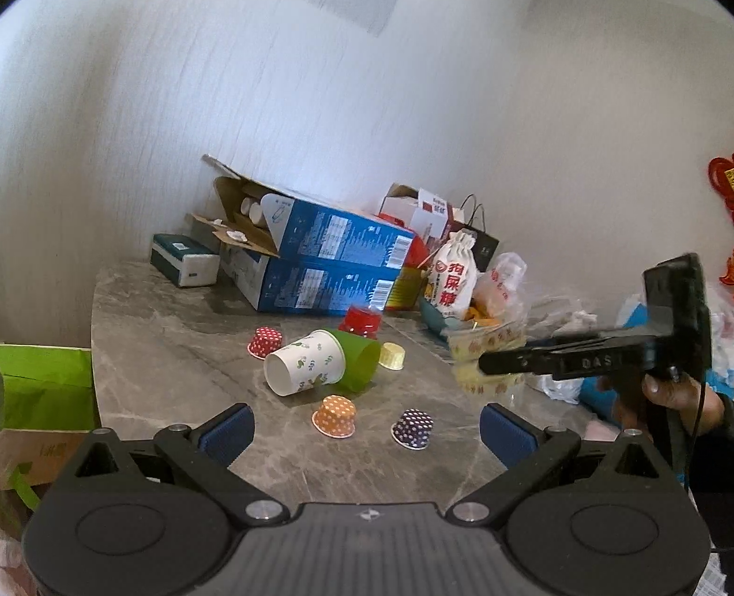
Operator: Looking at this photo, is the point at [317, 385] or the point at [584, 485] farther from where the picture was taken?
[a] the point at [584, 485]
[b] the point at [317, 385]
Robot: b
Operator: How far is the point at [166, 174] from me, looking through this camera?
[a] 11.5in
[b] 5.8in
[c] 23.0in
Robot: c
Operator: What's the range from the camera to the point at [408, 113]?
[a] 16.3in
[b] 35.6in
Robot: b
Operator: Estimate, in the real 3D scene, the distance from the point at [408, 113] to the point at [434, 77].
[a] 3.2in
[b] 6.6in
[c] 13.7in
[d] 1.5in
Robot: b
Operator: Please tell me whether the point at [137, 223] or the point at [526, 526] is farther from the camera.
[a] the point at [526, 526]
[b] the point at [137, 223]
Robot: b
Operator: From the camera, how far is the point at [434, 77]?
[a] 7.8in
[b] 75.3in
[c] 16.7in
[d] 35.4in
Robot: d
